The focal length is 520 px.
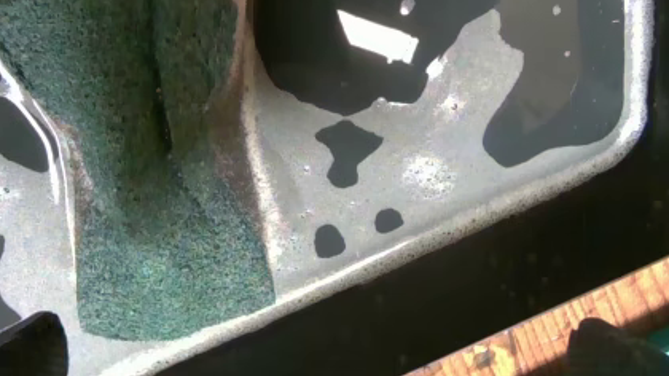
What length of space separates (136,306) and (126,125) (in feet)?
0.166

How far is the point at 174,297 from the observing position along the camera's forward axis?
130mm

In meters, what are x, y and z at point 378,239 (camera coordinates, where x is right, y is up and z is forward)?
(0.015, -0.017, 0.176)

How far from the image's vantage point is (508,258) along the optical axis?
0.174 m

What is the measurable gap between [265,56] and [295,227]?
0.057 m

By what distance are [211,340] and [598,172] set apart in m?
0.147

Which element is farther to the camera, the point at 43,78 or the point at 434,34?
the point at 434,34

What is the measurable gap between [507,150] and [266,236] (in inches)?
3.23

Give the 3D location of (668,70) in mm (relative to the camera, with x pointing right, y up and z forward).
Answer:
(102, 36, 159)

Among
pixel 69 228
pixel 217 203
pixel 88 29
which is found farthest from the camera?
pixel 69 228

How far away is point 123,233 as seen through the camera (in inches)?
4.64

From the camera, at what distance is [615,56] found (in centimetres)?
15.9

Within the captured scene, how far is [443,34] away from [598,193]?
8.6 centimetres

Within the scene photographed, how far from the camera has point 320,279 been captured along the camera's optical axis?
17.9 cm

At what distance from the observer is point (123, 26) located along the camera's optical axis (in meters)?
0.093

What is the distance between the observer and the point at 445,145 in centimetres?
16.1

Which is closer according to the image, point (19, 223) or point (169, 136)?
point (169, 136)

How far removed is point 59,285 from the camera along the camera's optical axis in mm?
153

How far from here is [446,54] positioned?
143 mm

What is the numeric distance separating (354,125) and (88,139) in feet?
0.237

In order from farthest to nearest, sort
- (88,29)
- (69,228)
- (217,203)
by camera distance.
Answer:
(69,228) → (217,203) → (88,29)

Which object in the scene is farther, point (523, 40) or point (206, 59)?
point (523, 40)

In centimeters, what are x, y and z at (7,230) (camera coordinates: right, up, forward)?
(-8.9, -1.2, 13.8)
